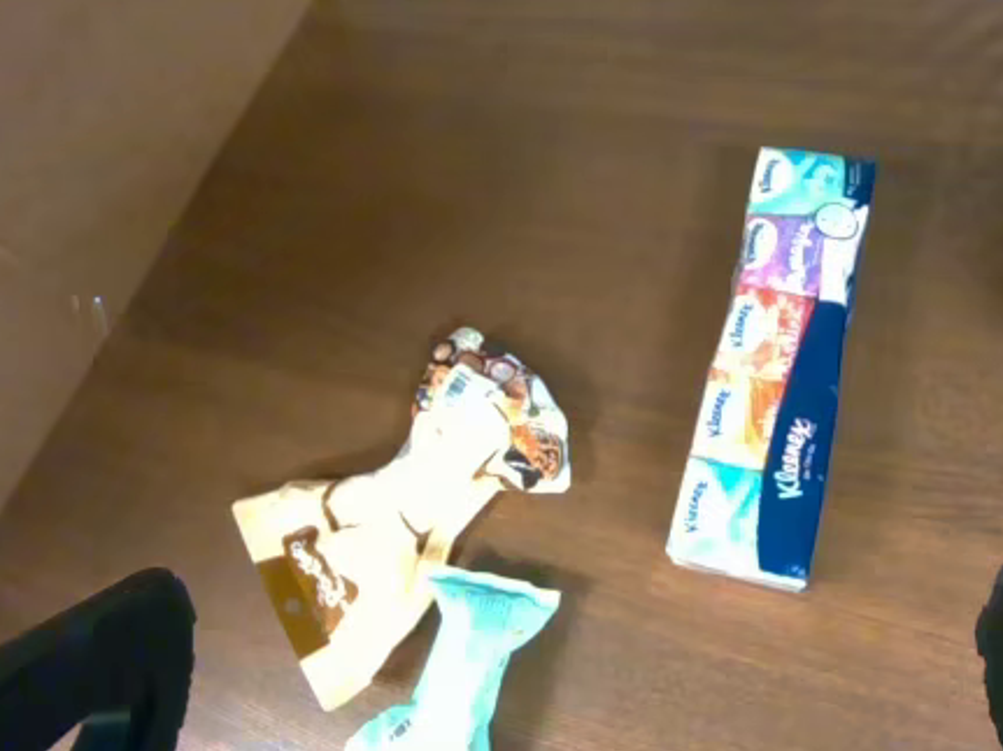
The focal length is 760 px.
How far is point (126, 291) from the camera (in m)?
0.629
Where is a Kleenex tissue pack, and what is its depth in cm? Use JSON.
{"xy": [745, 524], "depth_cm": 39.3}
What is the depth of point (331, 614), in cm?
44.7
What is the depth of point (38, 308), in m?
0.564
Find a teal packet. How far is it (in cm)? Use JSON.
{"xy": [499, 610], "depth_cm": 43.0}
